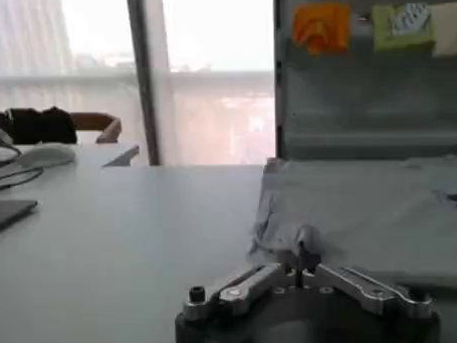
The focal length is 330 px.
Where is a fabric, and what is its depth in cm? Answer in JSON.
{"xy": [403, 29], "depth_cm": 106.5}
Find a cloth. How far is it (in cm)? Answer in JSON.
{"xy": [320, 23], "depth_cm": 105.0}
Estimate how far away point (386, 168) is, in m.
0.61
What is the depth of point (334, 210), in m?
0.45
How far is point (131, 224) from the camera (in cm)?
42.3
